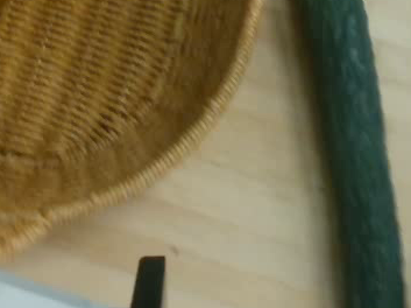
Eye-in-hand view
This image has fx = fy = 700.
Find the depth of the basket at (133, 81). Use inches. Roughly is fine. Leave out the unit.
17
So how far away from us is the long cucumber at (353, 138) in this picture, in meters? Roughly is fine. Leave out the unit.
0.41
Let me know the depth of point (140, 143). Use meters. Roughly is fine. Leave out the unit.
0.43
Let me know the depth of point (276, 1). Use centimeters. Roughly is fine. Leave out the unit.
46
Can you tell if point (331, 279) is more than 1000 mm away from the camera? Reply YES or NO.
NO
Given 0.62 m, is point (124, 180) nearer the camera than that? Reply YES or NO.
YES
